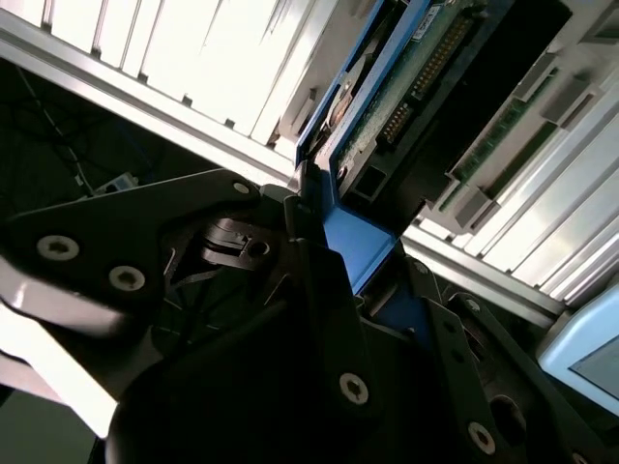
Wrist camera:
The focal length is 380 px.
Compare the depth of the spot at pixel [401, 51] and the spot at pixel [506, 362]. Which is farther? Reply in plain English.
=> Of the spot at pixel [401, 51] and the spot at pixel [506, 362], the camera is farther from the spot at pixel [401, 51].
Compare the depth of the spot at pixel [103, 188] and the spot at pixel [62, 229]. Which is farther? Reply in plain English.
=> Of the spot at pixel [103, 188] and the spot at pixel [62, 229], the camera is farther from the spot at pixel [103, 188].
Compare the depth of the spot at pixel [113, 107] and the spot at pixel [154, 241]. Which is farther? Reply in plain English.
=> Of the spot at pixel [113, 107] and the spot at pixel [154, 241], the camera is farther from the spot at pixel [113, 107].
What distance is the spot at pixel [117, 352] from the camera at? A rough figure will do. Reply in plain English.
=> The z-distance from the camera to the spot at pixel [117, 352] is 65 millimeters.
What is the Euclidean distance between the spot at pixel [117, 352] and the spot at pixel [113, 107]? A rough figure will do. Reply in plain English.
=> The vector from the spot at pixel [117, 352] to the spot at pixel [113, 107] has a length of 322 millimeters.
